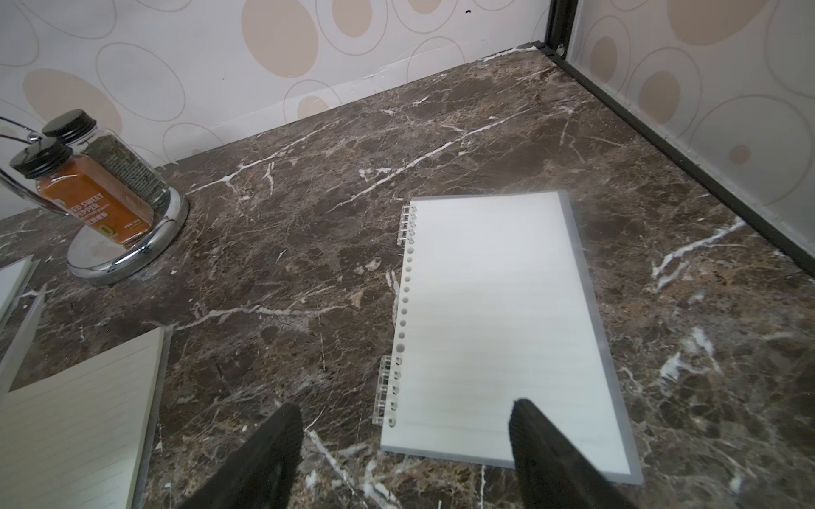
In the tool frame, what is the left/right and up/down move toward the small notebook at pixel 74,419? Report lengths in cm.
Left 29.3 cm, down 14.7 cm
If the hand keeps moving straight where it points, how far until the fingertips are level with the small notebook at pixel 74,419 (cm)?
9.8 cm
